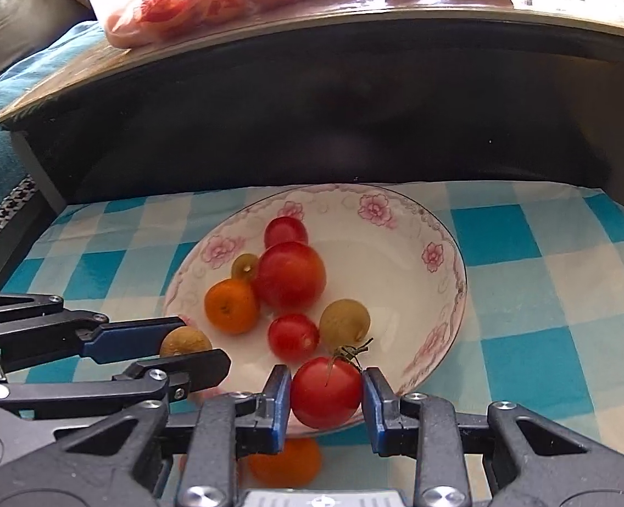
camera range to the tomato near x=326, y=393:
12.8 cm
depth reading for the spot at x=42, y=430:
9.0 cm
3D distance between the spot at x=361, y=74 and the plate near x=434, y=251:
12.9 cm
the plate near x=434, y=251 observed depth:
23.3 cm
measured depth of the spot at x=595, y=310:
20.0 cm
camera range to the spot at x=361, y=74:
25.9 cm
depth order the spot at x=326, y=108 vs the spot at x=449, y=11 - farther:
The spot at x=326, y=108
